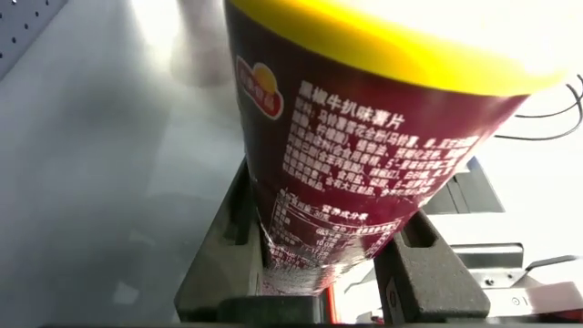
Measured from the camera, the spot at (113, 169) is 23.5 cm away.
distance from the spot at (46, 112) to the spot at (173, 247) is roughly 17.5 cm
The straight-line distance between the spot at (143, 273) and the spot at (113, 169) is 9.1 cm.
